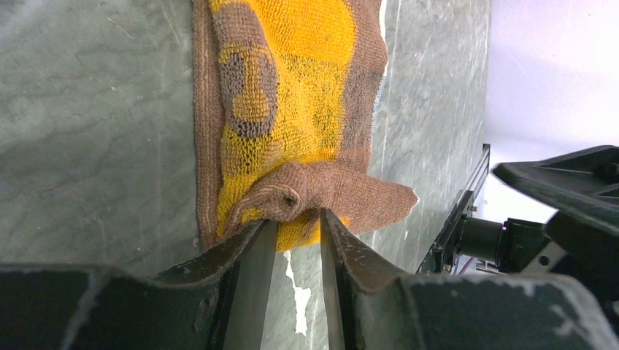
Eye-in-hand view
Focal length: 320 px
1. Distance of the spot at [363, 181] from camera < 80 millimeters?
No.
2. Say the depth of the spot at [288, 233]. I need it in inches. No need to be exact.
6 inches.
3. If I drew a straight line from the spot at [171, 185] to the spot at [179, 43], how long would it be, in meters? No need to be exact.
0.05 meters.
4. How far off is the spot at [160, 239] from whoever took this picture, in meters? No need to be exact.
0.12 meters.
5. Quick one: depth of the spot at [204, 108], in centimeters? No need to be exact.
12 centimeters.
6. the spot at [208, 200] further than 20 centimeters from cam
No.
